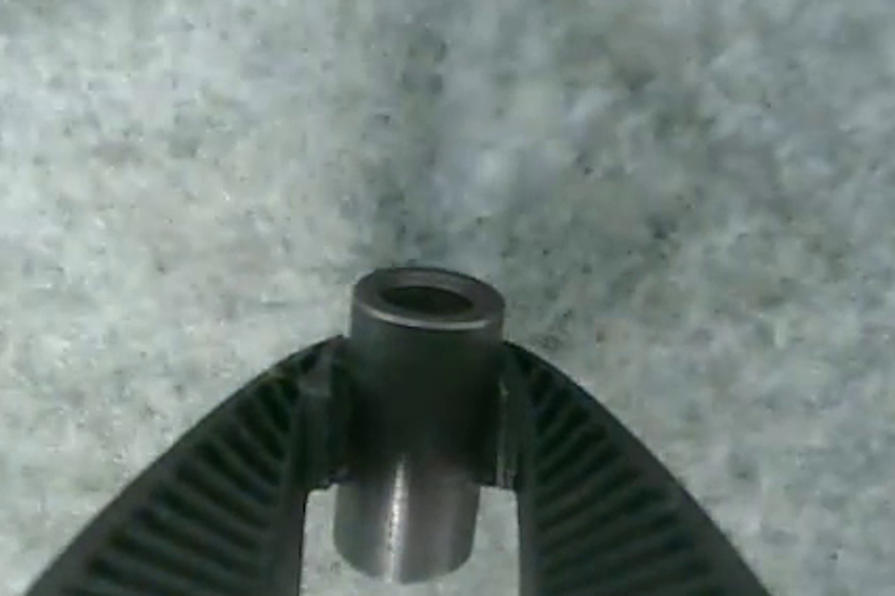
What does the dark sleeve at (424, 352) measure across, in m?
0.019
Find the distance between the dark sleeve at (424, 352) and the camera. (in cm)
10.9
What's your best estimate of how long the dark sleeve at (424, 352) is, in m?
0.038
